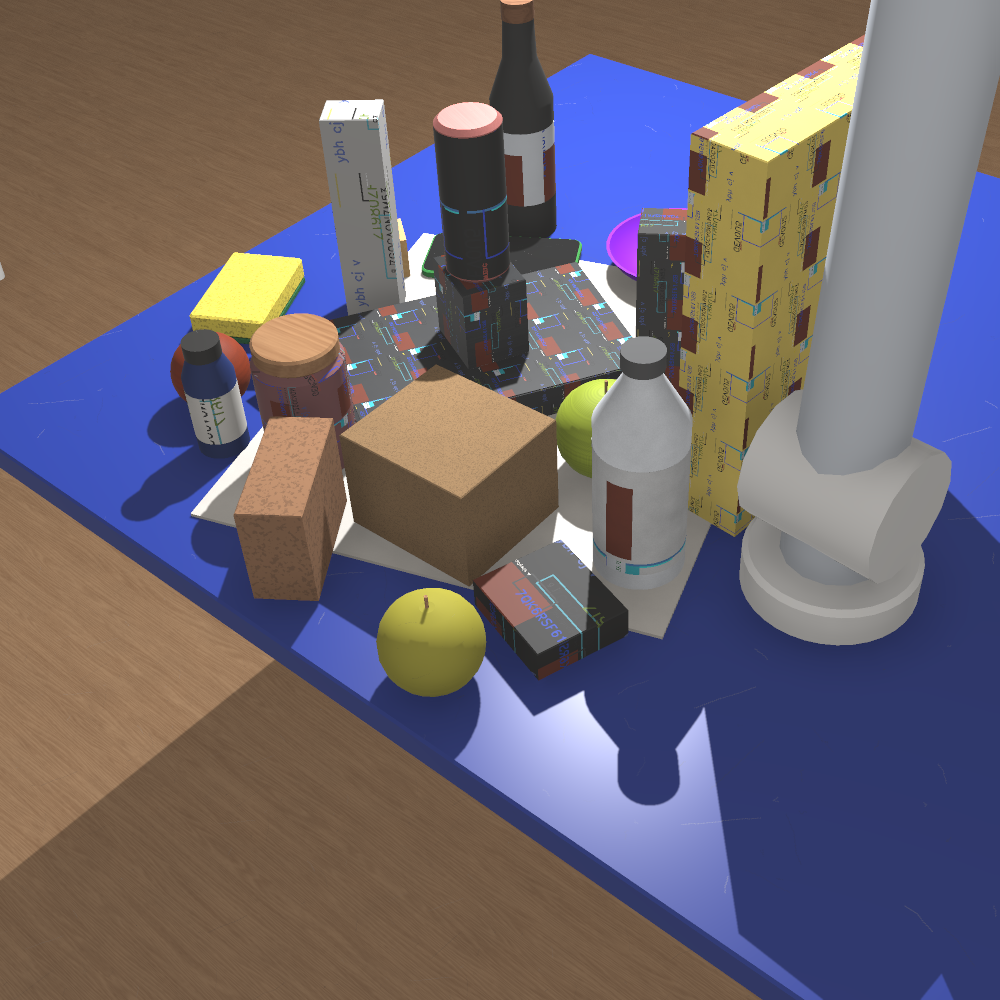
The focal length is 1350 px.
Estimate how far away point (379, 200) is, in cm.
116.2
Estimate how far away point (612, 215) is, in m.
1.363
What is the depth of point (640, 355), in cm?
86.7
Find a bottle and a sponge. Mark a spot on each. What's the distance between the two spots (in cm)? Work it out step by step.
Bottle: at (213, 396), depth: about 106.4 cm
Sponge: at (248, 294), depth: about 124.1 cm
Difference in the image plane: about 10.7 cm
Depth difference = 124.1 - 106.4 = 17.7 cm
Straight-line distance = sqrt(difference in the image plane^2 + depth difference^2) = sqrt(10.7^2 + 17.7^2) = 20.7 cm
